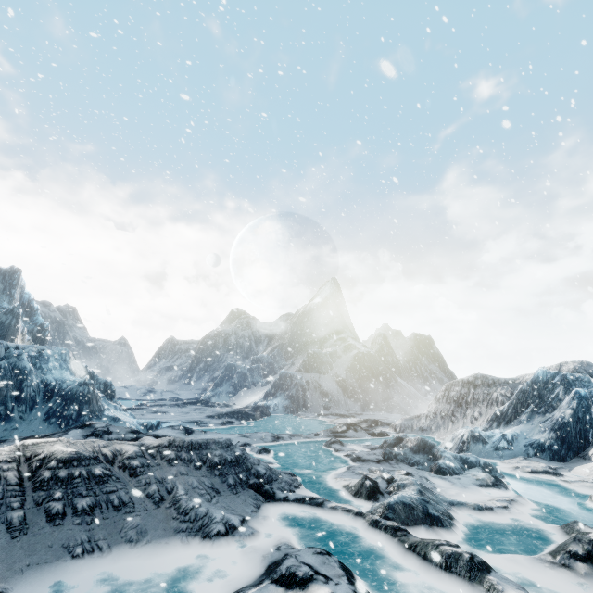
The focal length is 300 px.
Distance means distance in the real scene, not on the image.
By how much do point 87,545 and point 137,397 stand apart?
66.6 metres

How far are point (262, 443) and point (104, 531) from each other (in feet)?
40.5

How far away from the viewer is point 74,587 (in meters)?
4.88

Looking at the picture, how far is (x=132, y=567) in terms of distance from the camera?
17.8 feet

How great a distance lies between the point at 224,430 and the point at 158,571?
19.0m

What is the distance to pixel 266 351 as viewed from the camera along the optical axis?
70.0 meters

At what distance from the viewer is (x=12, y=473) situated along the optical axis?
661 cm

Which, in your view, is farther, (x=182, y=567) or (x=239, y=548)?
(x=239, y=548)

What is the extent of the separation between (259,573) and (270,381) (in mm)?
51301

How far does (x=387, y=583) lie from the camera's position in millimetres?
5527

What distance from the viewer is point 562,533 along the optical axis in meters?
7.26

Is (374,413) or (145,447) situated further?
(374,413)

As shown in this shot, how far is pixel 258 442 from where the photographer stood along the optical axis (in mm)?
17656

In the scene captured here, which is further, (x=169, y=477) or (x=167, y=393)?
(x=167, y=393)

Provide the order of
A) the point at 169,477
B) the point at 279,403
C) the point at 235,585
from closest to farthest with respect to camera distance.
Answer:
the point at 235,585 → the point at 169,477 → the point at 279,403

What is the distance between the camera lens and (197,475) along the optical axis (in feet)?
27.6

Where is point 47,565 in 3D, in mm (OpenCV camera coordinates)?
(-4313, 4667, 5141)

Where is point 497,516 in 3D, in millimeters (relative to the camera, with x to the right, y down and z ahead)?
(5587, 6129, 8258)

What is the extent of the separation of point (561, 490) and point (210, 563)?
13.3 meters

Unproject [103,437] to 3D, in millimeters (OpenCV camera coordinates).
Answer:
(-8934, 6534, 13711)

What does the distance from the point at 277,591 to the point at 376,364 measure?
165ft

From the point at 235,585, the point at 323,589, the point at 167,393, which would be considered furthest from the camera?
the point at 167,393

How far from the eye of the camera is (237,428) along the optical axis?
24672 mm
